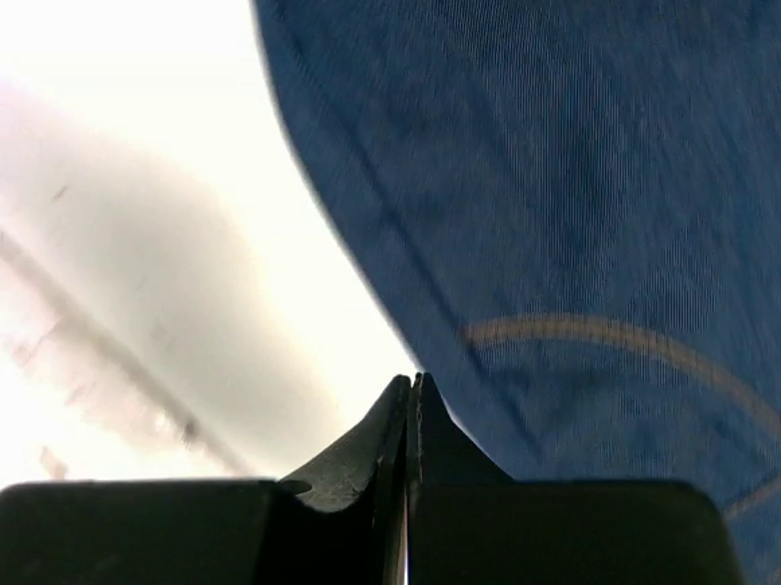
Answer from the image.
The straight-line distance between the gripper tips and the denim is 9 centimetres.
